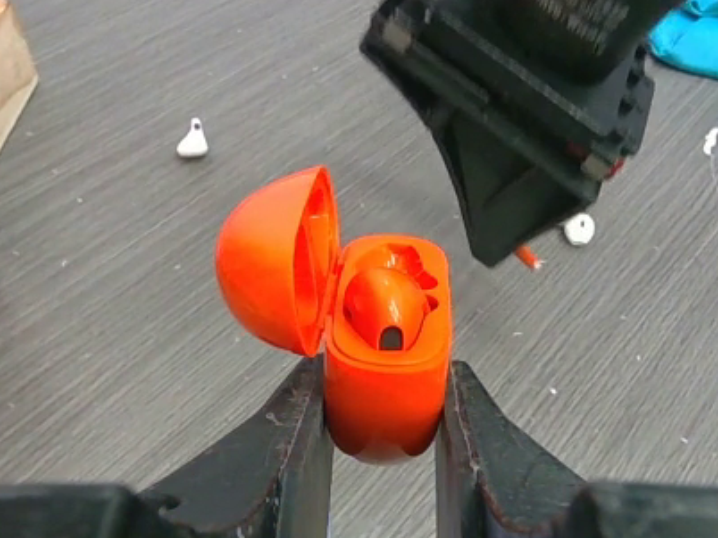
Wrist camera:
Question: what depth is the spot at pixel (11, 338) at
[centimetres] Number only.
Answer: 31.5

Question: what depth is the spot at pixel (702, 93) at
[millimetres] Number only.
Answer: 470

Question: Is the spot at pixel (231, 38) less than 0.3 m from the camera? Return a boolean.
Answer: False

